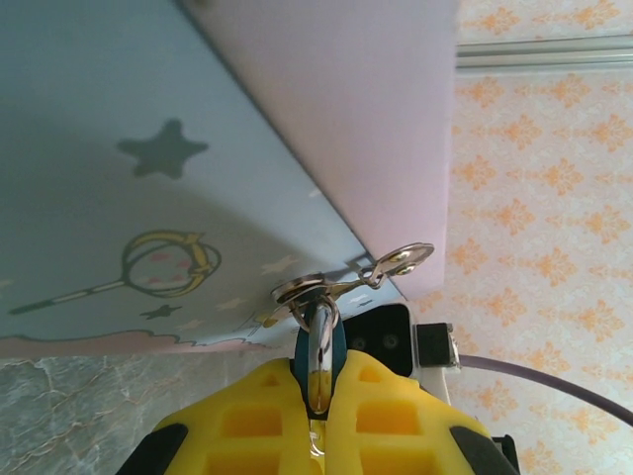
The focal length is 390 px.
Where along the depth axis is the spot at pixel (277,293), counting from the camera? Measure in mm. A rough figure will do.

Somewhere near 88 millimeters.

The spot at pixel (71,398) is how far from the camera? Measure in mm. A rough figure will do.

It's roughly 150 millimeters from the lens.

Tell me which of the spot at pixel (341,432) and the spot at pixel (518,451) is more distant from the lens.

The spot at pixel (518,451), by depth.

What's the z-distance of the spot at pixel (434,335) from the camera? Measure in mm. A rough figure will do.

Estimated at 212 millimeters.

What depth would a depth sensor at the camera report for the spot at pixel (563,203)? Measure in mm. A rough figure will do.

The depth is 597 millimeters.

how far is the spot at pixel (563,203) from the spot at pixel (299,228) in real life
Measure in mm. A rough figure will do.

roughly 660 millimeters

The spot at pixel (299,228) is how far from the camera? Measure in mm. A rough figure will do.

Depth: 68 millimeters.

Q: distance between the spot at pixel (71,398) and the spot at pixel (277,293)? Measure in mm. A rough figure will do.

roughly 117 millimeters

